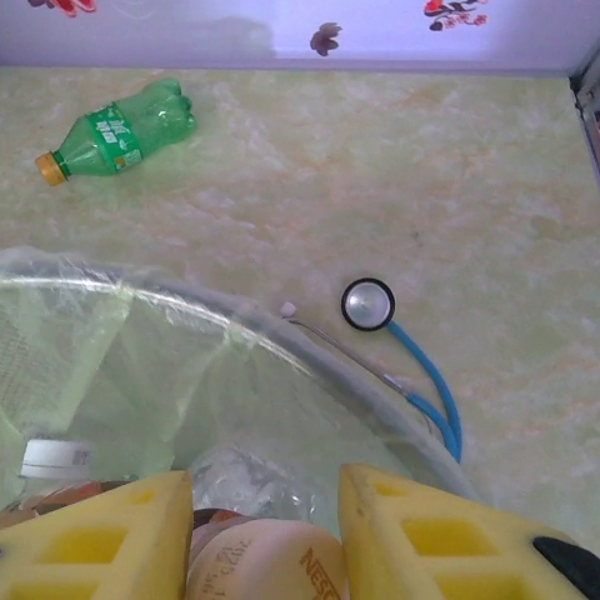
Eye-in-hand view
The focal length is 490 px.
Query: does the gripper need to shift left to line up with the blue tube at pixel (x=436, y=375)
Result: no
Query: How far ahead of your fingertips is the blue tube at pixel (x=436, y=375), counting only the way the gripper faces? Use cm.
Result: 26.8 cm
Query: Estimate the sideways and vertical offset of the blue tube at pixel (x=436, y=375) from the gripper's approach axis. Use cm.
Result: right: 14.8 cm, down: 15.1 cm
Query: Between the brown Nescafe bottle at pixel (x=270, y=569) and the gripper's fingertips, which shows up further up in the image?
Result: the gripper's fingertips
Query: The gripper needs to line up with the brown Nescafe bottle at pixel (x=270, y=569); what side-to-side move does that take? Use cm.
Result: right: 0.1 cm
